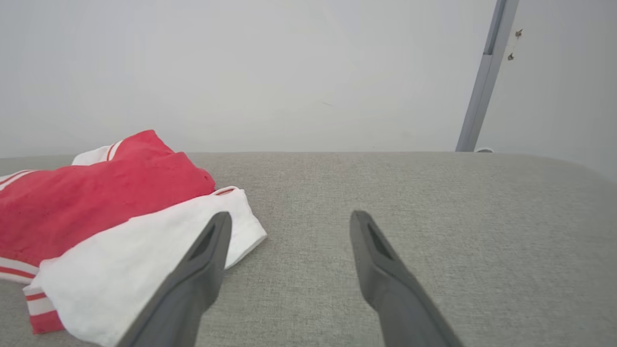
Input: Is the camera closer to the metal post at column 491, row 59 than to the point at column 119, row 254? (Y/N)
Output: N.
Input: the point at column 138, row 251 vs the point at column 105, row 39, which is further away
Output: The point at column 105, row 39.
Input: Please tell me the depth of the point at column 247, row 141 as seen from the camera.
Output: Roughly 21.3 inches.
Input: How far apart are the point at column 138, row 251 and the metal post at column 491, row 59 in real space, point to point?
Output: Roughly 23.0 inches.
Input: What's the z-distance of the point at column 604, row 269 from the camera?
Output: Roughly 8.7 inches.
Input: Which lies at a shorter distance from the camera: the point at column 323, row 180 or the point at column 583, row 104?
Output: The point at column 323, row 180.
